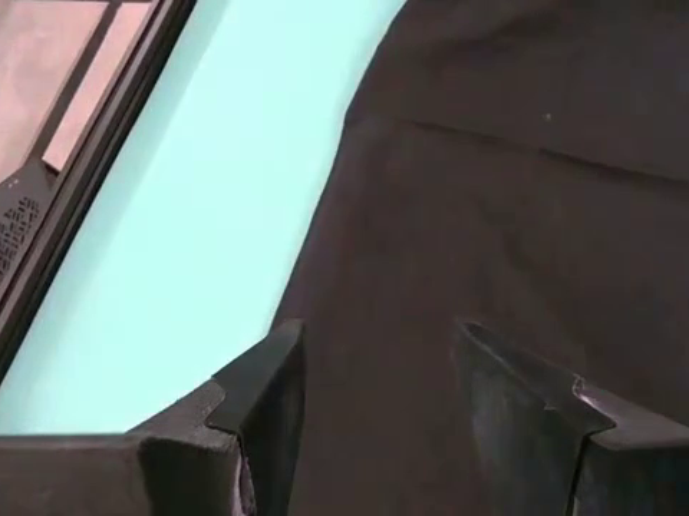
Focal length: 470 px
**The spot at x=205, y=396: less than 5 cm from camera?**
No

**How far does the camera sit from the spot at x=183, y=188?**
31.8 cm

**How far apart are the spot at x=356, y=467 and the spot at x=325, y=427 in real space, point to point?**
2.5 cm

